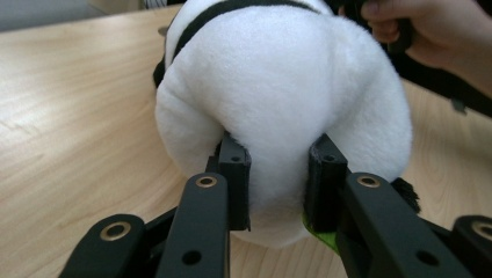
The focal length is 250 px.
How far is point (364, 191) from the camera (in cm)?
6.7
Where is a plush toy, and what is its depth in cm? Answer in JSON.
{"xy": [281, 77], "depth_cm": 8.6}
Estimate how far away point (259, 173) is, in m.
0.093
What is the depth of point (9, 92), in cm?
21.4
